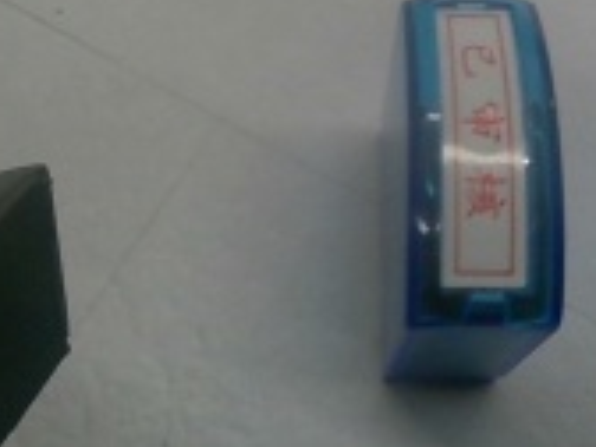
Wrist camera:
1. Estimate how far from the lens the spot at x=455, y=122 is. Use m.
0.094m
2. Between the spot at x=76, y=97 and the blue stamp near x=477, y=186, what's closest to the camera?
The blue stamp near x=477, y=186
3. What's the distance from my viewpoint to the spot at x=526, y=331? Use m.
0.094m
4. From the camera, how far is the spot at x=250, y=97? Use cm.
16.1cm
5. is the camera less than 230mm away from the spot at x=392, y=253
Yes
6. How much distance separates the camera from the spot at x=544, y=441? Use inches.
5.4in
